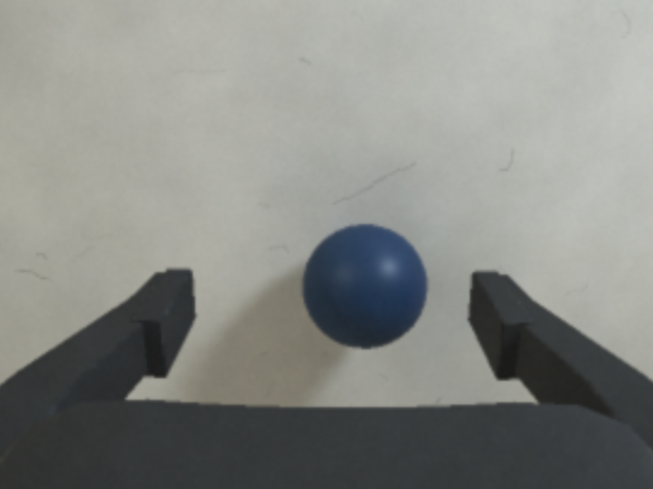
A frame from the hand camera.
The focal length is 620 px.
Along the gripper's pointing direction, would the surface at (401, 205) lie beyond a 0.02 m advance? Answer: yep
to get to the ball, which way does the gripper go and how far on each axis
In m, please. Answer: Seen from the gripper's frame, the fingertips reach the ball by moving 0.009 m to the right, 0.004 m up and 0.001 m back.
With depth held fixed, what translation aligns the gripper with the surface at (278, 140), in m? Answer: The sideways and vertical offset from the gripper's axis to the surface at (278, 140) is 0.018 m to the left and 0.041 m up.
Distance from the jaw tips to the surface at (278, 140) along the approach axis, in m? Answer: Moving straight along its axis, the tool tip reaches the level of the surface at (278, 140) after 0.036 m.
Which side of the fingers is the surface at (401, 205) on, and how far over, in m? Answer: Laterally, the surface at (401, 205) lies away from the gripper tips by 0.023 m to the right.
